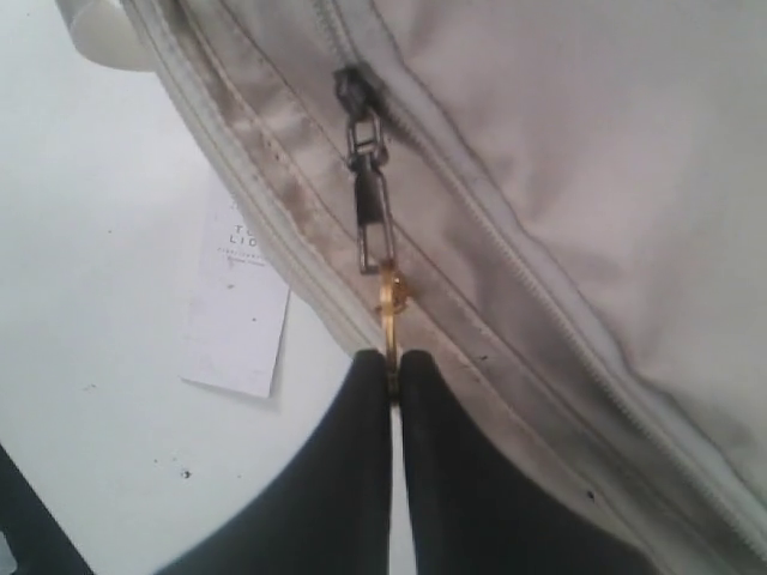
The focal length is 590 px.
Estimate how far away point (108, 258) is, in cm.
30.0
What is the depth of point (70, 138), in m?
0.299
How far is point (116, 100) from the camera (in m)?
0.295
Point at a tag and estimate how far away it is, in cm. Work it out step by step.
Position in the image: (237, 306)
Opposite edges: (197, 280), (286, 296)
Size in the image = sqrt((286 - 197)^2 + (296 - 280)^2) = 90 px
Real size: about 4.6 cm
Depth = focal length * real size / size in the image = 590 * 4.6 / 90 = 30.2 cm
